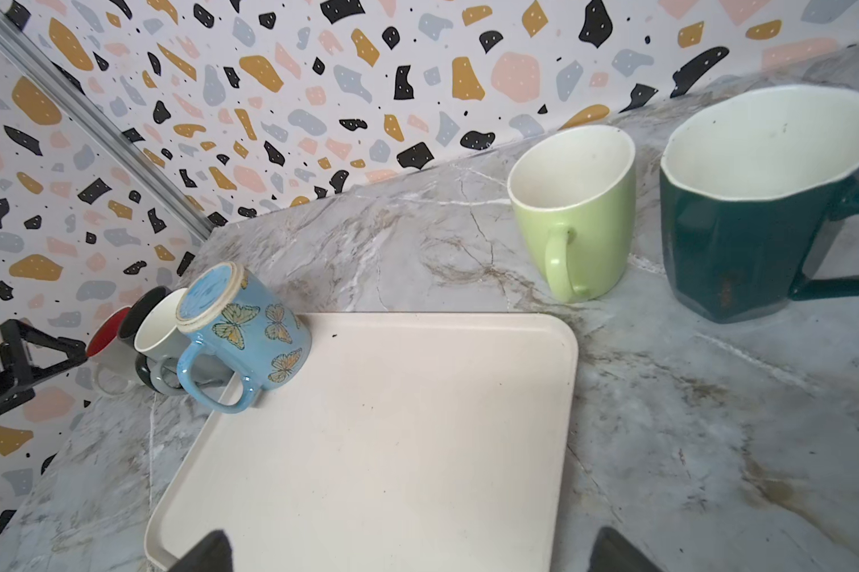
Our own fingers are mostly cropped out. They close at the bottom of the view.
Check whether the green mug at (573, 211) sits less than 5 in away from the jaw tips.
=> nope
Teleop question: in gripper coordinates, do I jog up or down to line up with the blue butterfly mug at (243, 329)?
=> down
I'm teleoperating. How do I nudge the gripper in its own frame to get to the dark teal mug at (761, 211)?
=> right by 6.3 in, up by 2.2 in, forward by 4.8 in
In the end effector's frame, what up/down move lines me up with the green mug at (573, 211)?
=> up by 1.7 in
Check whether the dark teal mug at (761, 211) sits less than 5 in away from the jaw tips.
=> nope
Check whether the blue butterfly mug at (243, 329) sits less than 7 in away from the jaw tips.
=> nope
